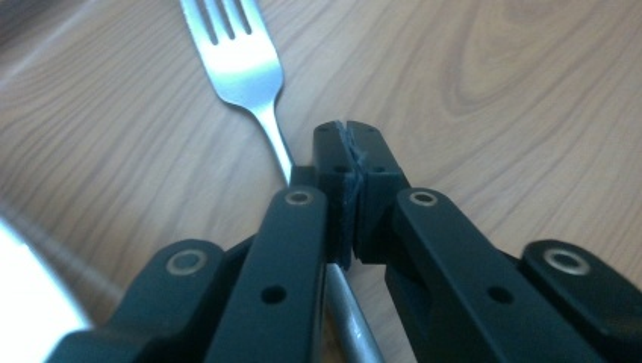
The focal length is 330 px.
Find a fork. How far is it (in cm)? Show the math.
Location: (243, 68)
Edge pixels: (220, 97), (282, 72)
Size in pixels = √((282 - 220)² + (97 - 72)²) = 67 px
Physical size ≈ 2.2 cm
Depth = focal length × physical size / size in pixels = 330 × 2.2 / 67 = 10.8 cm
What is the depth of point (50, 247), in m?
0.094
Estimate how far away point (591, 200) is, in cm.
12.5
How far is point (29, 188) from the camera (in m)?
0.094
